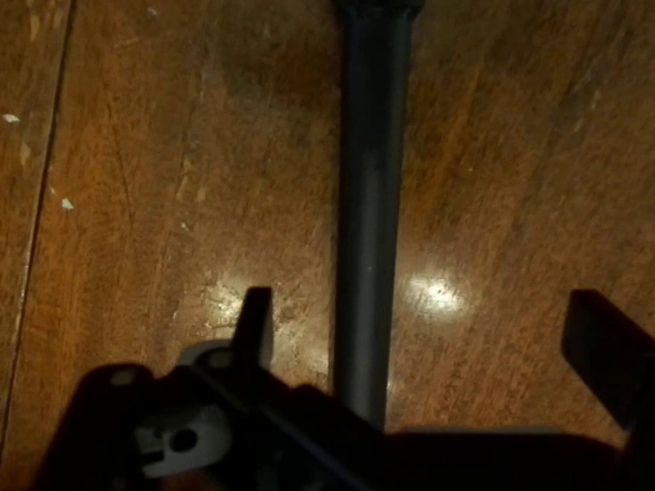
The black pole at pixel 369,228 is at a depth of 21.3 cm.
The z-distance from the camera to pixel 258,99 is 22.2 cm.
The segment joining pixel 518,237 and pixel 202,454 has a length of 17.9 cm.
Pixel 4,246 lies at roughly 23.4 cm from the camera.
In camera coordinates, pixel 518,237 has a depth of 24.6 cm.
